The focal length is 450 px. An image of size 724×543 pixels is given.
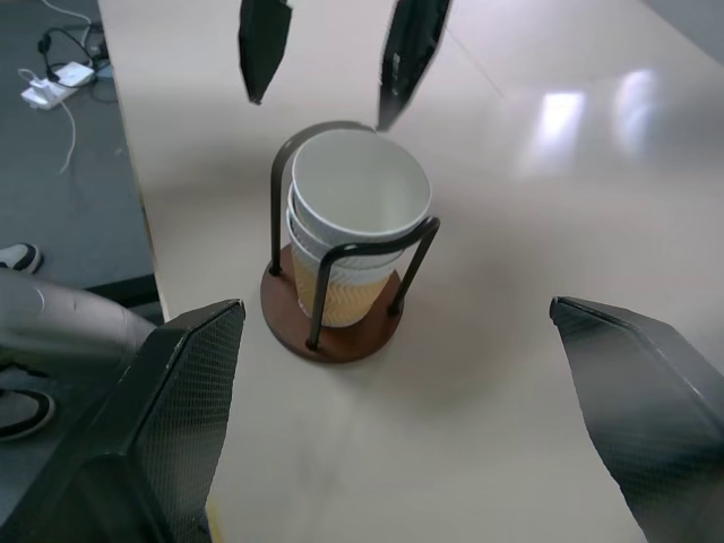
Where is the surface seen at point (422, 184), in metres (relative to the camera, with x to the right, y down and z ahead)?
(0.035, -0.045, 0.233)

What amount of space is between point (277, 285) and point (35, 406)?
97.3 centimetres

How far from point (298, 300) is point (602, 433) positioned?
10.05 inches

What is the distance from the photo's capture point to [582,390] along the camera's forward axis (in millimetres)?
90

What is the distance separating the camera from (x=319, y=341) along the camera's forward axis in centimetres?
30.7

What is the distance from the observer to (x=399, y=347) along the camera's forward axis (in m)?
0.32

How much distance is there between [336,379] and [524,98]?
0.39 metres

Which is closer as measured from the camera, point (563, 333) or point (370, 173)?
point (563, 333)

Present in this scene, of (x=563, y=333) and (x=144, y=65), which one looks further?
(x=144, y=65)

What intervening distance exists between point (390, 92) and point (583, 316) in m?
0.13

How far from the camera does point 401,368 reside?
12.30 inches

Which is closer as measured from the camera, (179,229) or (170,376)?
(170,376)

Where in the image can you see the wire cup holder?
(334, 322)

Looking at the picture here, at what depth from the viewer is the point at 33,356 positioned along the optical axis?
1.400 feet

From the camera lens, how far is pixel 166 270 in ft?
1.06

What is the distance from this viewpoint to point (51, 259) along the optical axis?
4.094 feet

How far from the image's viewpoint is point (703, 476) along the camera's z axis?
6.1 centimetres

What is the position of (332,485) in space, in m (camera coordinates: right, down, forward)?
(-0.014, 0.129, 0.267)

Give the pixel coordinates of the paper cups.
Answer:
(359,216)
